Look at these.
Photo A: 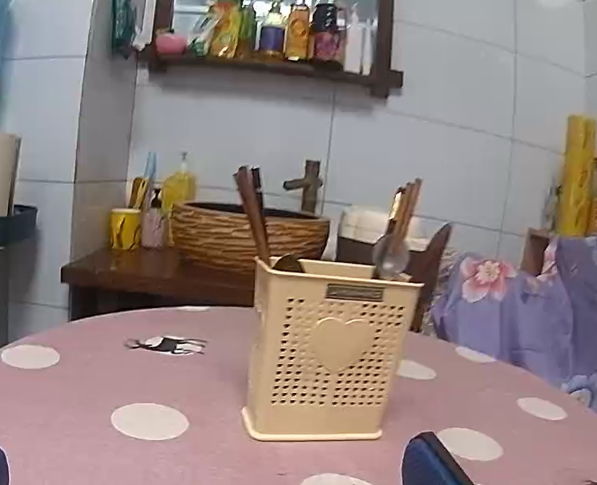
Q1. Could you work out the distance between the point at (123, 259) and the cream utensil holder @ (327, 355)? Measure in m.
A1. ~0.848 meters.

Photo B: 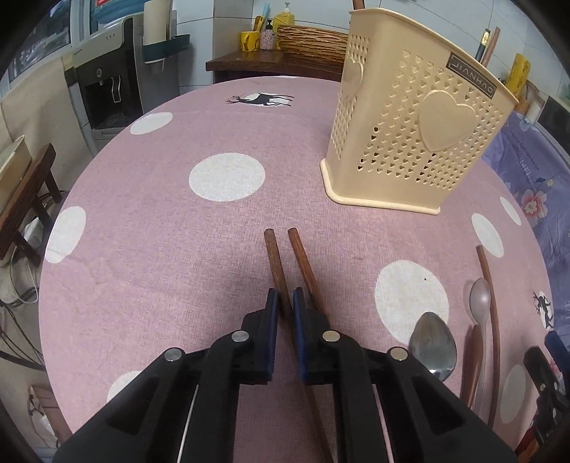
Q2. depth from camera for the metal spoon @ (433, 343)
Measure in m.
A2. ~0.110 meters.

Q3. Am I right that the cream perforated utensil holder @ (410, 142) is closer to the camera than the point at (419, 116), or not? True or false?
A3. False.

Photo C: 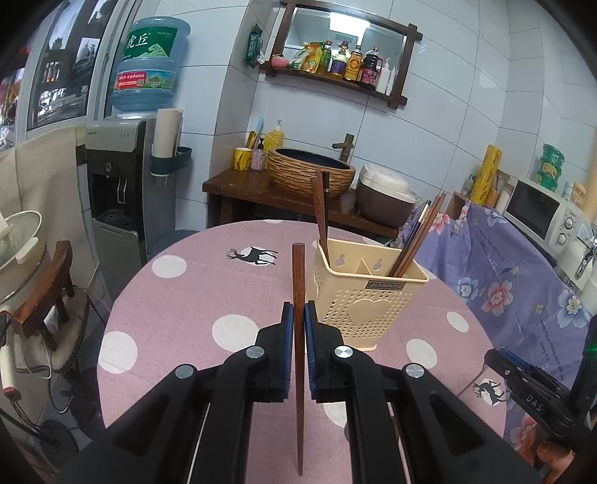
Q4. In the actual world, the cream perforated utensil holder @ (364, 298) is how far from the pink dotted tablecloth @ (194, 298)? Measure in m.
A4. ~0.268 meters.

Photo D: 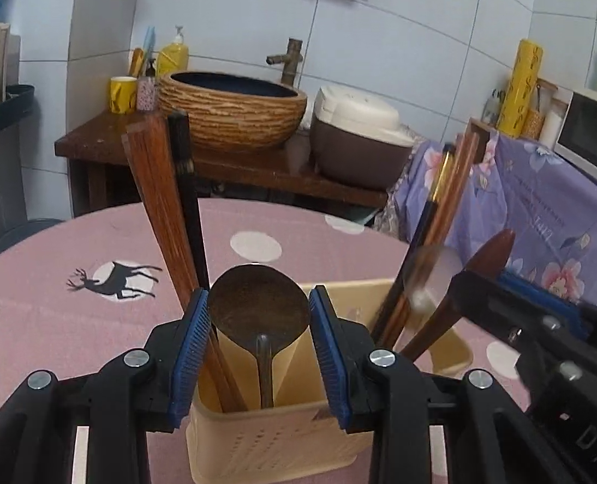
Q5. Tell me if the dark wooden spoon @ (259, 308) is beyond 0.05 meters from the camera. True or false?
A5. True.

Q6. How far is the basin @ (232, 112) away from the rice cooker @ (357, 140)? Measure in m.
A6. ~0.268 meters.

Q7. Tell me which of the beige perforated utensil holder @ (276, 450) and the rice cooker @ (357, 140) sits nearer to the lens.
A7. The beige perforated utensil holder.

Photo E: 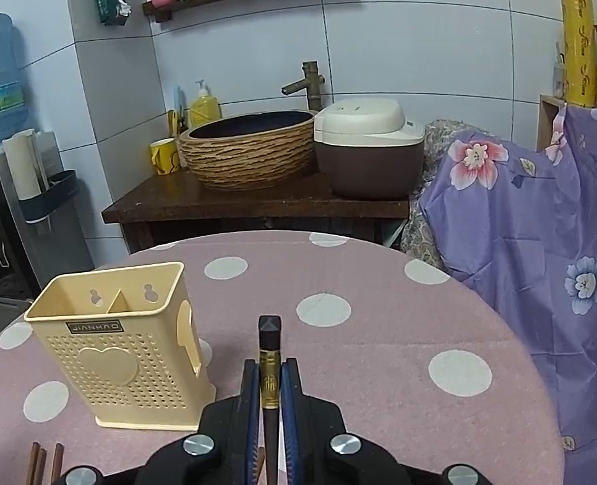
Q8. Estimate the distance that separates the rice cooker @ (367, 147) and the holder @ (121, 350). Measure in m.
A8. ~0.594 meters.

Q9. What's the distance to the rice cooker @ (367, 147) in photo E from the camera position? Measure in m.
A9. ~0.724 meters.

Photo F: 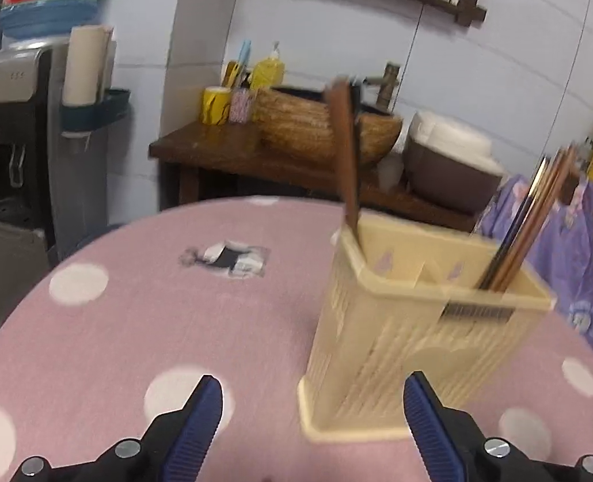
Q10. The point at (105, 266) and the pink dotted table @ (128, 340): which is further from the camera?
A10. The point at (105, 266).

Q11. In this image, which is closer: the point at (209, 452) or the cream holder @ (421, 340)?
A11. The cream holder @ (421, 340).

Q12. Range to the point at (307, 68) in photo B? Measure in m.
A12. ~0.532 meters.

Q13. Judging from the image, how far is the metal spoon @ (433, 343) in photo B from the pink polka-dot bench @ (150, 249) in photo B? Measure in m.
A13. ~0.212 meters.

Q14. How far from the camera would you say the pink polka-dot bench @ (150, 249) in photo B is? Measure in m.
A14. ~0.140 meters.

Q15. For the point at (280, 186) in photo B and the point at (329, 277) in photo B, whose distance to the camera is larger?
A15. The point at (280, 186) in photo B.

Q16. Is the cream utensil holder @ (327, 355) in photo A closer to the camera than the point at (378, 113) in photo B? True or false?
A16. False.

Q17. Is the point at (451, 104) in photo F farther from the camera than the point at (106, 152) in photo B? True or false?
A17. True.

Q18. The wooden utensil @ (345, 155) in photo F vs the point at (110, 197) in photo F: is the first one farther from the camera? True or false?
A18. False.

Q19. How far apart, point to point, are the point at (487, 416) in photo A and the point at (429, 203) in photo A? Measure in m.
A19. ~1.041 meters.

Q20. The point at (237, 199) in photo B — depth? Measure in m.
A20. ~0.175 meters.

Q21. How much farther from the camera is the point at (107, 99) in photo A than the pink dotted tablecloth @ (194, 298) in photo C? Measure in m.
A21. 0.839 meters.

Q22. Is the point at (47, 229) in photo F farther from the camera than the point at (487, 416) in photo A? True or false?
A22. True.

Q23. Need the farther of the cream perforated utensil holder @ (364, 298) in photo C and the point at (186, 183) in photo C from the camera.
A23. The point at (186, 183) in photo C.

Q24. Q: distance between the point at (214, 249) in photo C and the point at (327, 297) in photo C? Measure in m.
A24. ~0.317 meters.

